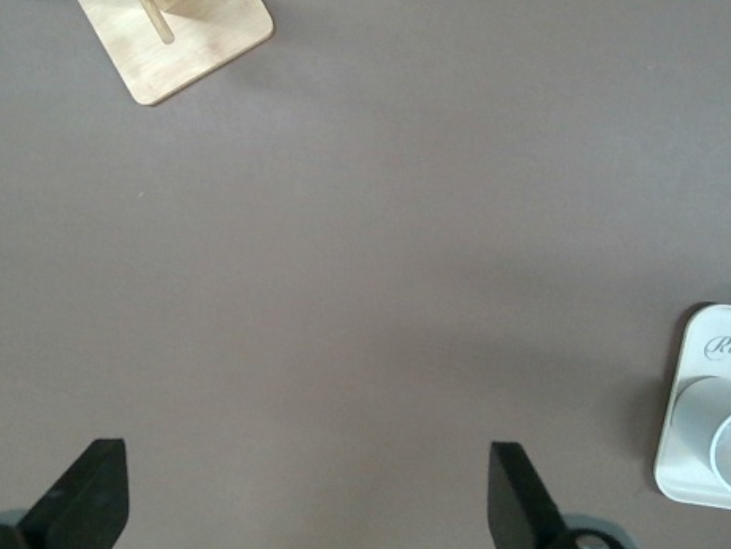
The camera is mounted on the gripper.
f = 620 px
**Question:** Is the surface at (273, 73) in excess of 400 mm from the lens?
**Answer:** yes

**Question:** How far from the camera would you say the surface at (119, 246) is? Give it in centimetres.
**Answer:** about 64.0 cm

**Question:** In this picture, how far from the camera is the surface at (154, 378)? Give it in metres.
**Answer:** about 0.666 m

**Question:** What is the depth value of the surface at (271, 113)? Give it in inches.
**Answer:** about 24.3 in

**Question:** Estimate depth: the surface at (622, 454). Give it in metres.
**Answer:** about 0.687 m

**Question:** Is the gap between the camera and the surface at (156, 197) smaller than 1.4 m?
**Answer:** yes

